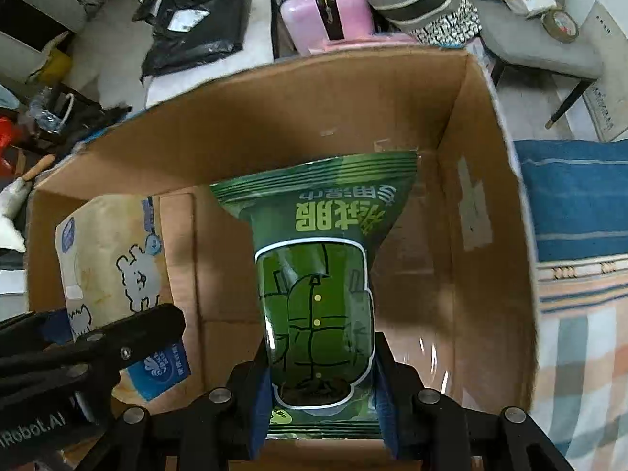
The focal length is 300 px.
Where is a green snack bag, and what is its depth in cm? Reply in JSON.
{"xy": [321, 218], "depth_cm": 9.7}
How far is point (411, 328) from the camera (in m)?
0.20
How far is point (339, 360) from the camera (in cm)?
9.6
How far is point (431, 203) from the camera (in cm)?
19.6
